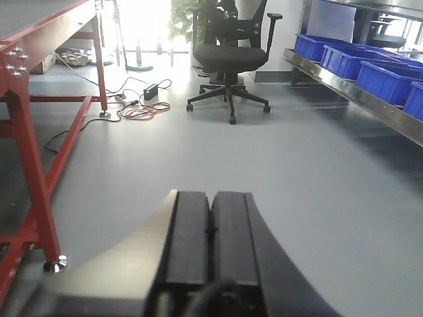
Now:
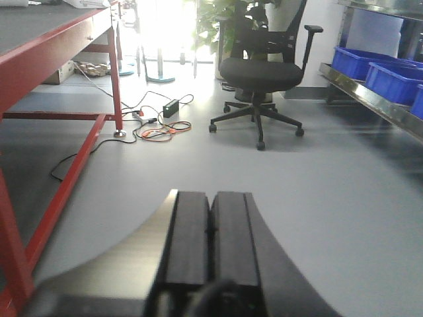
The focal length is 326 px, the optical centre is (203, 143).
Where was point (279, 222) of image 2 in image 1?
[248, 178]
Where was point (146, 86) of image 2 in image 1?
[126, 74]
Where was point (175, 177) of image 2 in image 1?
[158, 149]
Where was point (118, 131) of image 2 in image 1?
[103, 112]
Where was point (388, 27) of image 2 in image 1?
[344, 16]
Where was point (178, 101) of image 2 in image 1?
[157, 85]
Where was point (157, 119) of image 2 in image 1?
[139, 101]
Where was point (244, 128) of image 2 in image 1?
[218, 107]
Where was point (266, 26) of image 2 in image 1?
[236, 15]
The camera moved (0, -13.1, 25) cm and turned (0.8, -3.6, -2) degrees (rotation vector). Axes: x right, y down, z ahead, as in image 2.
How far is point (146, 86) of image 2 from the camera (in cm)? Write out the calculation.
Same point in image 1: (126, 74)
Lens distortion: small
With the camera's turn undone = (126, 74) rotated by (-0.8, 3.6, 2) degrees = (150, 77)
Disparity in y = 77 − 86 = -9 px, too small to triangulate
Estimated depth ≈ 291.0 cm
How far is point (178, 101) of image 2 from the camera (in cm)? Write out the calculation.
Same point in image 1: (157, 85)
Lens distortion: small
With the camera's turn undone = (157, 85) rotated by (-0.8, 3.6, 2) degrees = (180, 89)
Disparity in y = 89 − 101 = -12 px
Pixels from centre = 89 − 143 = -54 px
Depth = (focal length × move down − pixels from centre × move ahead) ÷ disparity = (326 × (-13.1) − (-54) × 25) ÷ (-12) = (-4270.6 − (-1350)) ÷ (-12) = -2920.6 ÷ (-12) = 243.4 cm
